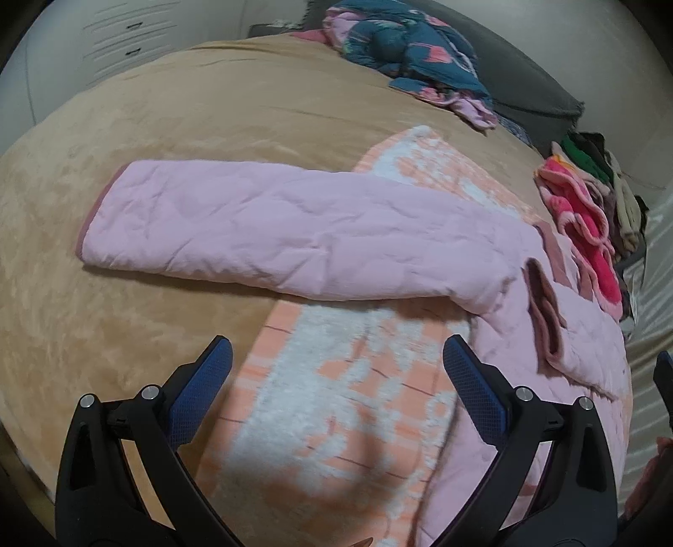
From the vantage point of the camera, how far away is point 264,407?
0.15 metres

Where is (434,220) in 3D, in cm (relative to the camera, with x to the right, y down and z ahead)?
(11.2, -5.4, 27.7)

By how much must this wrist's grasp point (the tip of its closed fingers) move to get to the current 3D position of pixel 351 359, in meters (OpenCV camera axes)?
(0.012, 0.037, 0.063)

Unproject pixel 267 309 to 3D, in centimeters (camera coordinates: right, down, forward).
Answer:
(-5.5, 3.3, 19.9)

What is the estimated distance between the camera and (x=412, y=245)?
0.754 feet

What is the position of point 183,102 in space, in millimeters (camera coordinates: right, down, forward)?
(-296, -319, 360)

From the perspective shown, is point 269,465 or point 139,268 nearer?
point 269,465

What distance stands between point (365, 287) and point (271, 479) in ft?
0.53

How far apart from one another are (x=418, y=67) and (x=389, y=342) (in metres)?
1.02

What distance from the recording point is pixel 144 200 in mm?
195

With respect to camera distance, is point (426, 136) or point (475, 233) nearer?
point (475, 233)

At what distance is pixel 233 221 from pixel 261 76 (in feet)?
1.84

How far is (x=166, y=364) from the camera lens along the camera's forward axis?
0.493 ft

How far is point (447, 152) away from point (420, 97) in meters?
0.45

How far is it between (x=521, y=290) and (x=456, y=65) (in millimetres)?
1004

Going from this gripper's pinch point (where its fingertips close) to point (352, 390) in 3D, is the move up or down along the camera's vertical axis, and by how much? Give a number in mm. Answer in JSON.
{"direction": "down", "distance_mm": 57}

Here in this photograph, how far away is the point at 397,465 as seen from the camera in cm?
15.2

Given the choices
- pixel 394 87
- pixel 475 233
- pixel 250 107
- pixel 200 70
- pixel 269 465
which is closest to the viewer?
pixel 269 465

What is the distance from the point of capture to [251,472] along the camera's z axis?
0.405ft

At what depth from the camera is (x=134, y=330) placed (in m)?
0.15

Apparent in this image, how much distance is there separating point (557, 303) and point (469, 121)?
890mm

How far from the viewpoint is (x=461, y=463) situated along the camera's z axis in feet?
0.48

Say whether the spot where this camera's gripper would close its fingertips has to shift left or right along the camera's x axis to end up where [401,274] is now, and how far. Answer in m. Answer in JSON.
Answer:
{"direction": "right", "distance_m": 0.054}

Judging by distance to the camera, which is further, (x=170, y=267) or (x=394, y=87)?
(x=394, y=87)

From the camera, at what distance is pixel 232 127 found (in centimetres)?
33.9

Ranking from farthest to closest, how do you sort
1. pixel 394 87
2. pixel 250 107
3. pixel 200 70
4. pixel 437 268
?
pixel 394 87 → pixel 200 70 → pixel 250 107 → pixel 437 268

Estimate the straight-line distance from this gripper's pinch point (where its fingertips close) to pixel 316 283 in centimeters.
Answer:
7.6
